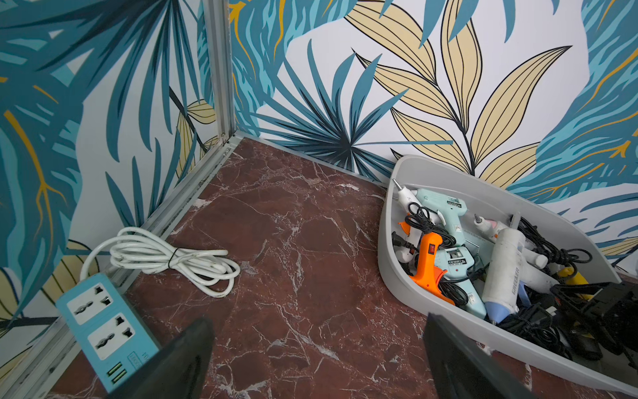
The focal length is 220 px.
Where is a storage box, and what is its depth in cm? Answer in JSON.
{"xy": [417, 172], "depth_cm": 53.3}
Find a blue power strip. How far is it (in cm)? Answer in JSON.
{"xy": [118, 344], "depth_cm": 25.1}
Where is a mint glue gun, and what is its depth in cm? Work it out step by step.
Pixel: (450, 206)
Edge pixels: (439, 217), (460, 199)
Size in pixels = √((460 - 439)² + (217 - 199)²) = 28 px
Real size ≈ 6.1 cm
Depth = focal length · real size / size in pixels = 220 · 6.1 / 28 = 47.9 cm
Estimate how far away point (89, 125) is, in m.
0.273
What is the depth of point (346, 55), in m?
0.424
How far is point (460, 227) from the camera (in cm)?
42.9
